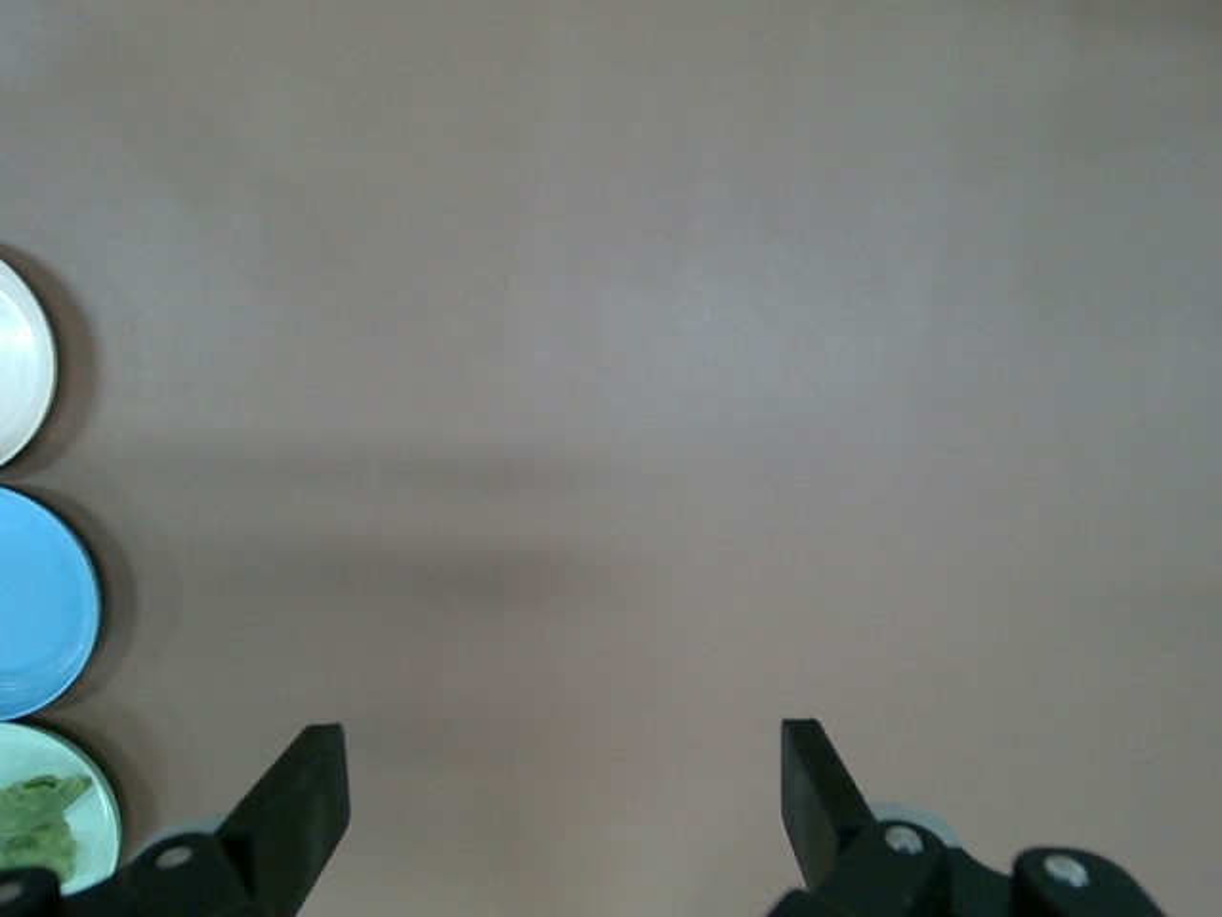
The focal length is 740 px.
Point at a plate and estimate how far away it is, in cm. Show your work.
Pixel: (48, 581)
Edge pixels: (50, 512), (50, 702)
Size in pixels = 702 - 512 = 190 px
Physical size ~ 16.0 cm
Distance = focal length * physical size / size in pixels = 740 * 16.0 / 190 = 62.3 cm
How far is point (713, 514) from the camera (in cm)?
60.8
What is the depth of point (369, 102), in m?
0.57
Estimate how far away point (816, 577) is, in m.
0.61
